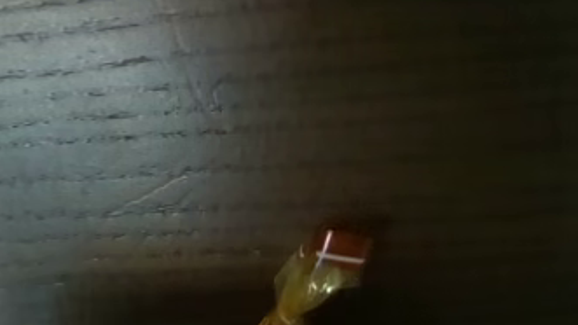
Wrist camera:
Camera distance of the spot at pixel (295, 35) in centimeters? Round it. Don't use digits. nine centimetres
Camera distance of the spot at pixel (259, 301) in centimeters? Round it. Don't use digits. ten centimetres
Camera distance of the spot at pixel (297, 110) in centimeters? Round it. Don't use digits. nine centimetres
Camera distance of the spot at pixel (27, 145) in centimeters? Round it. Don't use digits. nine centimetres
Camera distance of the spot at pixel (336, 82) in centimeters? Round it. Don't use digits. nine centimetres
